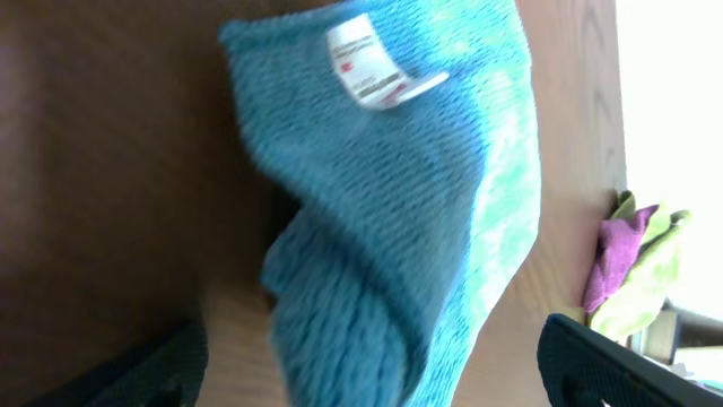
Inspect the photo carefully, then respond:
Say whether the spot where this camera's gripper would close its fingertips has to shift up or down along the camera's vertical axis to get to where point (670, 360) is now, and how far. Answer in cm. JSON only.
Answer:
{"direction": "down", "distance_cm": 43.0}

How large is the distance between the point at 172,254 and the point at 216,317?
2.3 centimetres

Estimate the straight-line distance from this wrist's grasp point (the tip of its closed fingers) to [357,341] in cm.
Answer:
2.5

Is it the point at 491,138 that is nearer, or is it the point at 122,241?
the point at 122,241

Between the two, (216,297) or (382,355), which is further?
(216,297)

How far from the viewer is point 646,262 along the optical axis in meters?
0.522

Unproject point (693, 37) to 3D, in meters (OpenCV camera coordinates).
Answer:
(0.386, -0.195, 0.427)

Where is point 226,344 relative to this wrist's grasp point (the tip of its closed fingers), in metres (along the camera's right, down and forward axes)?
(-0.039, 0.007, 0.012)

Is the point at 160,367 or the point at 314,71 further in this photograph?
the point at 314,71

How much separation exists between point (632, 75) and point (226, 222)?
23.35 inches

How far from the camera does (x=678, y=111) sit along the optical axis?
52.2 centimetres

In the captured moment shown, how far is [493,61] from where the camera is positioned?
0.127 meters

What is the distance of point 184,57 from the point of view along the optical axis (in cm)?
8.7

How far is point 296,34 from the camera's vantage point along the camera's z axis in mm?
98

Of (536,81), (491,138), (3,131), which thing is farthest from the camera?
(536,81)

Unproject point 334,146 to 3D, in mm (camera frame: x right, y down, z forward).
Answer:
(-7, -14, 88)

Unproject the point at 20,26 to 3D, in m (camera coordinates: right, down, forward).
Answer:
(-0.062, -0.032, 0.066)

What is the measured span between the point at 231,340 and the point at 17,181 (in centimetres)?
6.5

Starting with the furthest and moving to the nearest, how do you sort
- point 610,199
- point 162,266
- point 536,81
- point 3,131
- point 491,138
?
point 610,199
point 536,81
point 491,138
point 162,266
point 3,131

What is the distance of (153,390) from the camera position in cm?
7.5

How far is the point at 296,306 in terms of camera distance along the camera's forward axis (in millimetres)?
77

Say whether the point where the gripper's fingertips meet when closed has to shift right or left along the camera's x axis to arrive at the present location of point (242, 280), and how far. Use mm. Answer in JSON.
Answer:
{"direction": "left", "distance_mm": 35}

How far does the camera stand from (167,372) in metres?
0.080

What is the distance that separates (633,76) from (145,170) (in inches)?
24.08

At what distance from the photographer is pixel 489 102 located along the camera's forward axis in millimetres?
119

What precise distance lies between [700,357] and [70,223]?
1.723 metres
